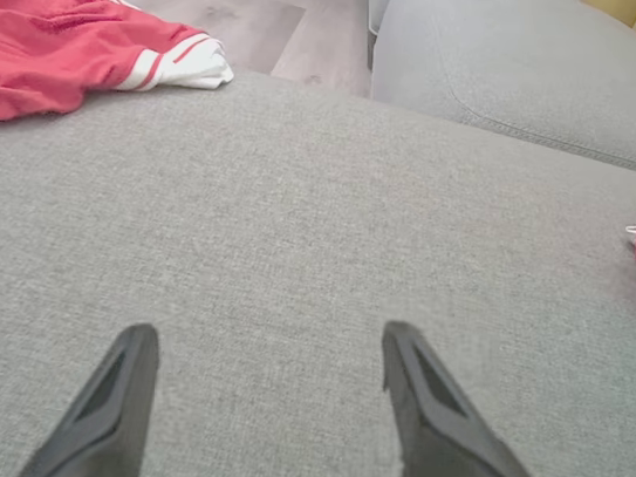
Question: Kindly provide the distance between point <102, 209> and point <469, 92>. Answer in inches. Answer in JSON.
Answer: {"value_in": 21.5}

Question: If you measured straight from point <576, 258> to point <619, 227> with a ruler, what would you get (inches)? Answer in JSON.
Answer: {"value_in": 2.4}

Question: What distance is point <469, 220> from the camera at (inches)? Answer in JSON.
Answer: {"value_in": 12.4}

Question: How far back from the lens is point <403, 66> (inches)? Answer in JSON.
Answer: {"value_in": 38.0}

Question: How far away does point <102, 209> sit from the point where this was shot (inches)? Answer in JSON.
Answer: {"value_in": 9.8}

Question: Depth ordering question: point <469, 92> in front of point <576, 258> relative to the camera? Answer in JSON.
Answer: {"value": false}

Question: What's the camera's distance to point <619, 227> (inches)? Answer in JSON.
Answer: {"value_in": 13.8}

